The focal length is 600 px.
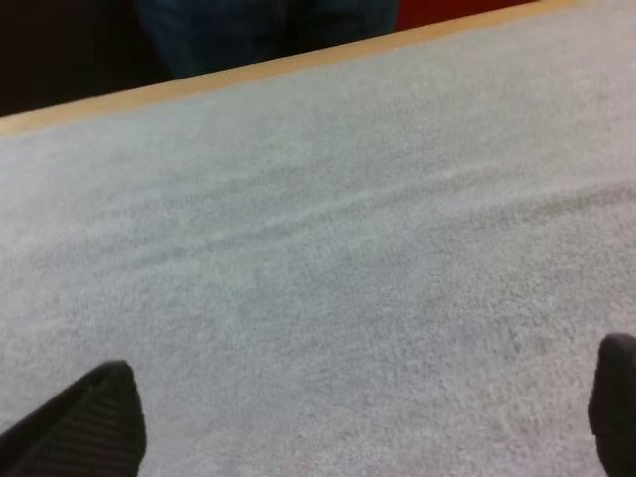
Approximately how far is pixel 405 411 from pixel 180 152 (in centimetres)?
26.8

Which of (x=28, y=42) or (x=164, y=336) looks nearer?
(x=164, y=336)

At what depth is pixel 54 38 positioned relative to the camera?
2.656 feet

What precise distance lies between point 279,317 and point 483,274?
0.136m

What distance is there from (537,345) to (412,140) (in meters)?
0.190

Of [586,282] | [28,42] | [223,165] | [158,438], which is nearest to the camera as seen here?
[158,438]

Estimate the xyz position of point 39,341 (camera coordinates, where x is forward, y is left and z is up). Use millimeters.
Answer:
(372, 177, -56)

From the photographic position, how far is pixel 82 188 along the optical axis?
45.2 cm

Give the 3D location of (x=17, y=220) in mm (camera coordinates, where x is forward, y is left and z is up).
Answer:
(435, 223, 21)

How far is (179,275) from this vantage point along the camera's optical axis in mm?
398

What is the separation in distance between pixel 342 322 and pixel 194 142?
0.666ft

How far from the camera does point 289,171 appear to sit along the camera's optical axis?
45.3 centimetres

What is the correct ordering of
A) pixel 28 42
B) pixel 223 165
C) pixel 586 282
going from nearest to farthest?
pixel 586 282, pixel 223 165, pixel 28 42

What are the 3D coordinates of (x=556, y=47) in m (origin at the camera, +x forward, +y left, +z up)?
(0.535, -0.199, 0.177)

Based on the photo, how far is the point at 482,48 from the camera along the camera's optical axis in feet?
1.773

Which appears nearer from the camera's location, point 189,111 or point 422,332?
point 422,332

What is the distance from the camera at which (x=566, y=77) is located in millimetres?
510

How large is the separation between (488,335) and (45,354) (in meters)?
0.266

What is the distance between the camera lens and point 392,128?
480mm

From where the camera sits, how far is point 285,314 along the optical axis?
0.375 m

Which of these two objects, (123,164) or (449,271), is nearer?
(449,271)

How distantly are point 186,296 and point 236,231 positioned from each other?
0.059m

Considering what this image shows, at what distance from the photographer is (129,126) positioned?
1.623 ft
